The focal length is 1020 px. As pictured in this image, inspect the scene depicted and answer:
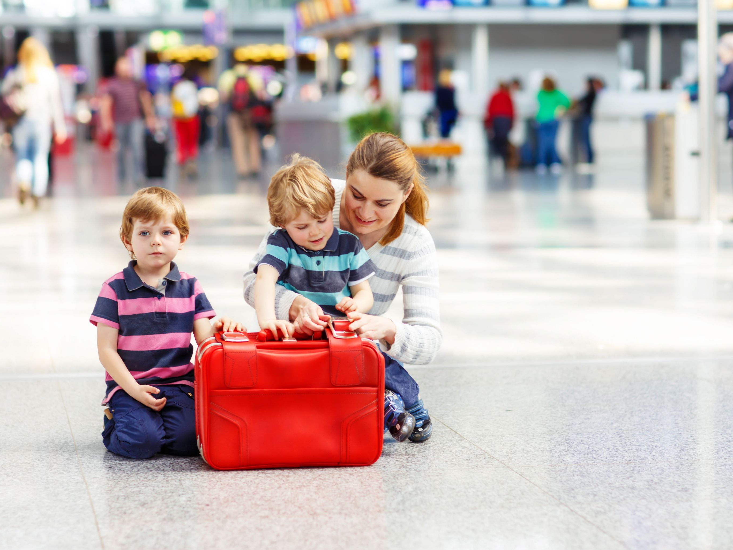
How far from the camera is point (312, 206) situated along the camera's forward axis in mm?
2930

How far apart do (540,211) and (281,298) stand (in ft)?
27.4

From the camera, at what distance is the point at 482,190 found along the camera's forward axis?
48.3 ft

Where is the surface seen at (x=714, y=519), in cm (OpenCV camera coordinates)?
(86, 60, 253)

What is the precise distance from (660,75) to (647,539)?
23183 millimetres

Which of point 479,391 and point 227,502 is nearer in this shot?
point 227,502

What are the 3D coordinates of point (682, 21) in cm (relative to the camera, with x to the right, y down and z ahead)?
(727, -585, 2350)

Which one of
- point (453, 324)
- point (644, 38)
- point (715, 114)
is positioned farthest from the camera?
point (644, 38)

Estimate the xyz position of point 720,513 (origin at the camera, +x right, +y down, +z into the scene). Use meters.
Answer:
(0.89, 0.60, 2.57)

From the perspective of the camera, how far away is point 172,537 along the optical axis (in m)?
2.42

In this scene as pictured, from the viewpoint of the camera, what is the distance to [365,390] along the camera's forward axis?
2918 mm

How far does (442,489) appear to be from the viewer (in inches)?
109

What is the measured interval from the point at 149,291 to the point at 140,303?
5cm

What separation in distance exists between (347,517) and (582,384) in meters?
1.71

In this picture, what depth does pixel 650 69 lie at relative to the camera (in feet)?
78.4

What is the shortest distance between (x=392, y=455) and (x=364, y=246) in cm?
68

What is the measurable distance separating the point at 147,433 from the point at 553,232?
664 centimetres

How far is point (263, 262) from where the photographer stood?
306 centimetres

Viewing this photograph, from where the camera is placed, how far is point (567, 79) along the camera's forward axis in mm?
23745

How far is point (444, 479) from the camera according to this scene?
2866 mm

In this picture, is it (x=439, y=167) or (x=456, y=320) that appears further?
(x=439, y=167)

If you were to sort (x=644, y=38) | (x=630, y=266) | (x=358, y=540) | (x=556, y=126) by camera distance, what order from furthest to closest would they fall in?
(x=644, y=38) → (x=556, y=126) → (x=630, y=266) → (x=358, y=540)

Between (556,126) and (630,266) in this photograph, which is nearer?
(630,266)
